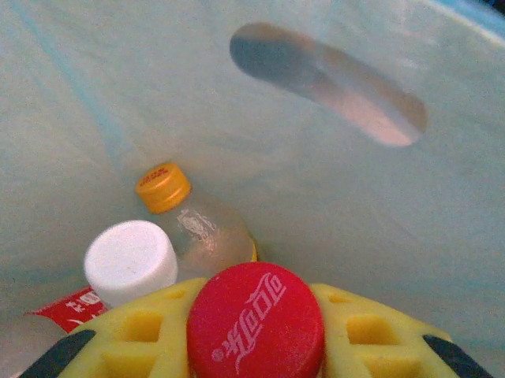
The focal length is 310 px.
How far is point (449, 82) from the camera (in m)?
0.099
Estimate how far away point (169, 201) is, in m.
0.175
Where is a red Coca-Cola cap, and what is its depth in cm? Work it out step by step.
Pixel: (255, 323)
Edge pixels: (188, 320), (322, 320)
Span in the image = 322 − 188 = 134 px
True span ≈ 2.9 cm
Distance from the camera = focal length × true span ÷ span in the image = 310 × 2.9 ÷ 134 = 6.7 cm
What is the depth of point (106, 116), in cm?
14.3
